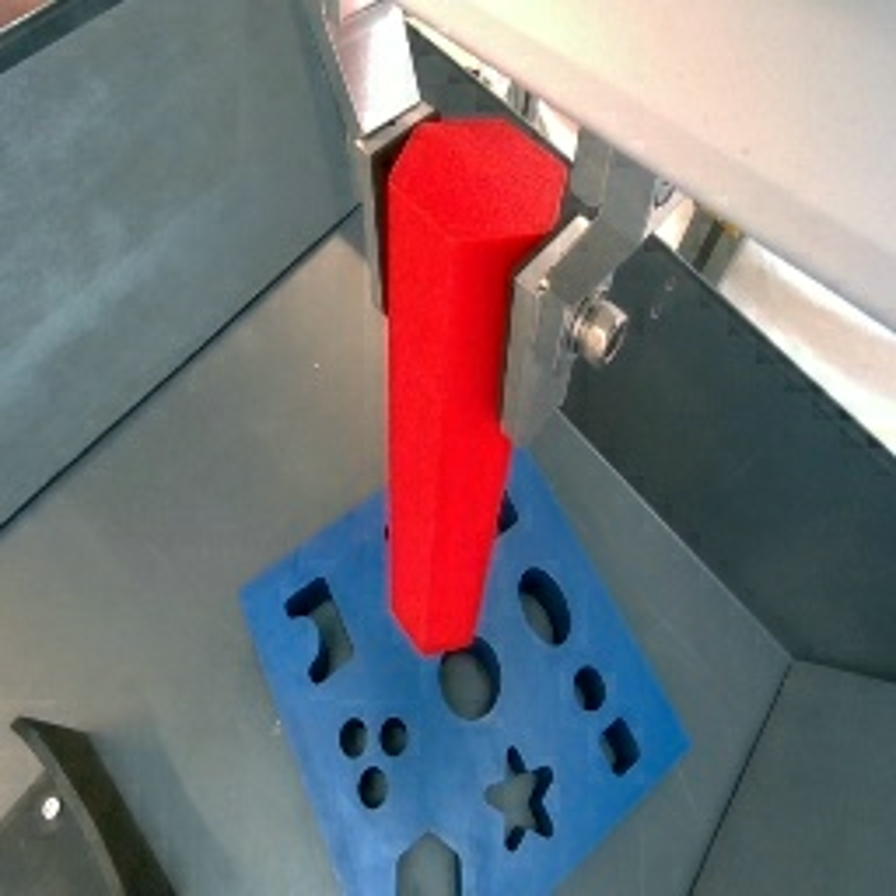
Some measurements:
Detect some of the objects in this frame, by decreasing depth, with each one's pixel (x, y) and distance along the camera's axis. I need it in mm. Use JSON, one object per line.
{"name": "blue shape sorting board", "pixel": [516, 754], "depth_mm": 365}
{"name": "black curved plastic part", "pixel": [99, 838], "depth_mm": 325}

